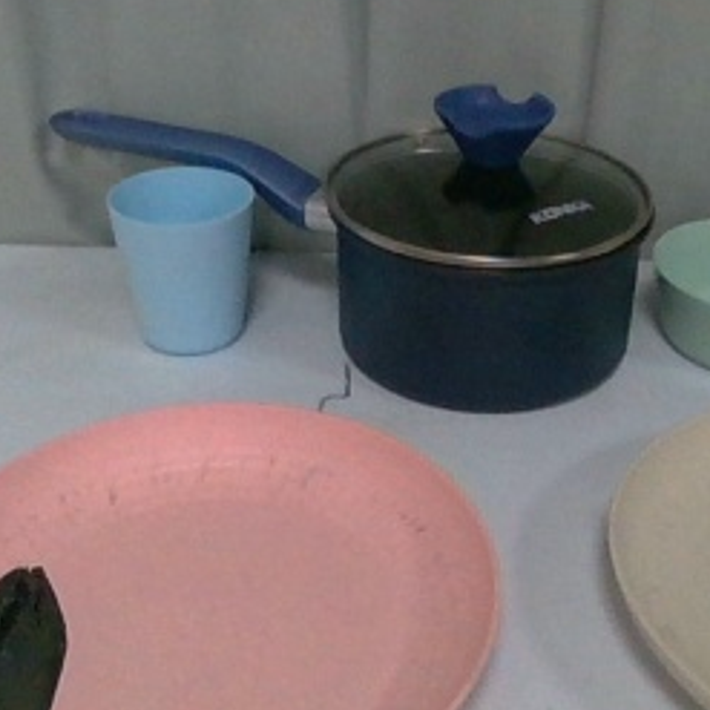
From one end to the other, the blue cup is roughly 10.2 centimetres.
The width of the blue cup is 6.4 centimetres.
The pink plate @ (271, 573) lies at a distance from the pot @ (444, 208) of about 20.4 centimetres.
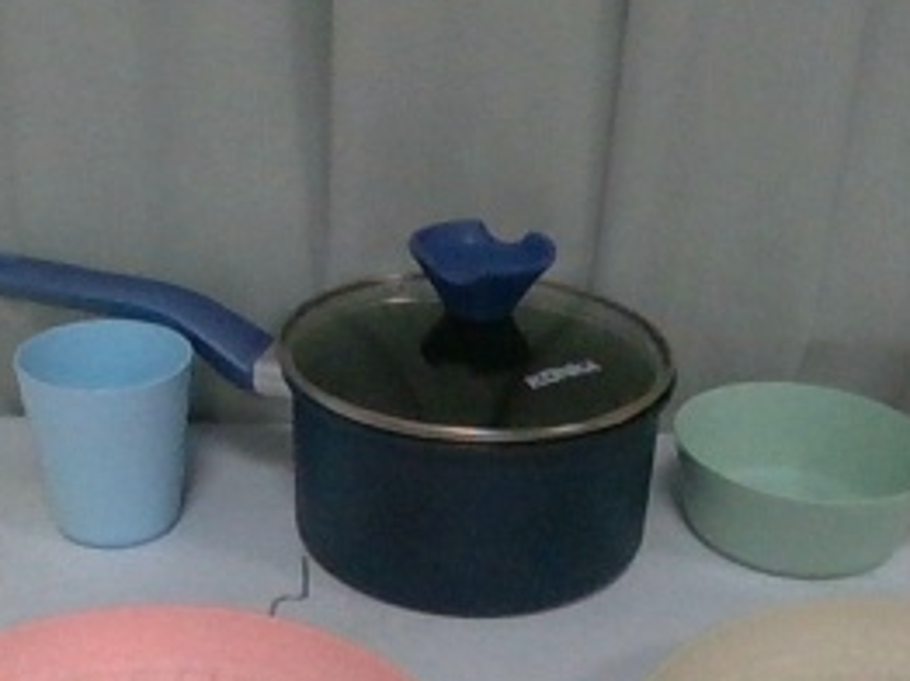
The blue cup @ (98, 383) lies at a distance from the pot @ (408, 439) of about 17.2 centimetres.
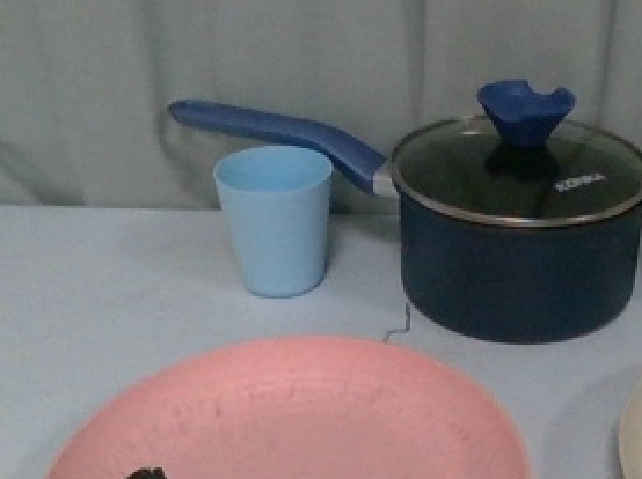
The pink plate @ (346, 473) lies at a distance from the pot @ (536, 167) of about 22.8 centimetres.
